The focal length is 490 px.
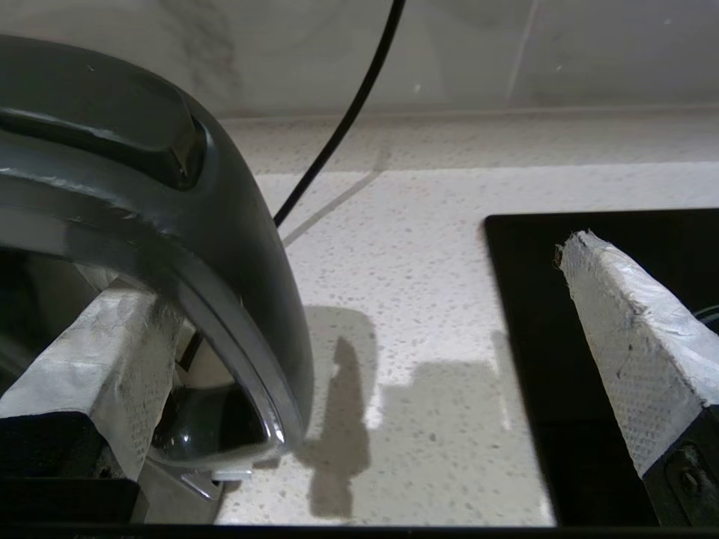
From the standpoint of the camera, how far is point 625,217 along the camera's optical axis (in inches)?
14.42

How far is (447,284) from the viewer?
13.02 inches

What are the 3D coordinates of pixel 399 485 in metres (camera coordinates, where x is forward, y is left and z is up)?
(0.255, -0.021, -0.114)

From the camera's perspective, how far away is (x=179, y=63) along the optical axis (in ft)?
1.05

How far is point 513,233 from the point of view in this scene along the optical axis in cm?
35.3

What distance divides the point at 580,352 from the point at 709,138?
0.23 metres

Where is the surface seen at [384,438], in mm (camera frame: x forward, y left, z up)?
(269, -14, -94)

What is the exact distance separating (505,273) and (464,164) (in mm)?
104

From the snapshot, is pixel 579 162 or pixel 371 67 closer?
pixel 371 67

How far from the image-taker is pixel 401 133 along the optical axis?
0.38 meters

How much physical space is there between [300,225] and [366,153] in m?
0.08

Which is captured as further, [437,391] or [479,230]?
[479,230]

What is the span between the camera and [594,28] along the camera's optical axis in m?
0.32

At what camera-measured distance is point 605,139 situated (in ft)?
1.27

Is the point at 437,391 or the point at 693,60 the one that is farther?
the point at 693,60

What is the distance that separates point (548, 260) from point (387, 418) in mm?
160

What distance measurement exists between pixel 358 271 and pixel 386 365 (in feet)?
0.23

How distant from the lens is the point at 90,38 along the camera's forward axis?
0.30 meters

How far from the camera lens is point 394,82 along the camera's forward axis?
0.34m

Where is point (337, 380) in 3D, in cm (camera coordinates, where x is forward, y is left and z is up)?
(28.8, 1.3, -6.6)

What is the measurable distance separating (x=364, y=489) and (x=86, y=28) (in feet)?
1.05
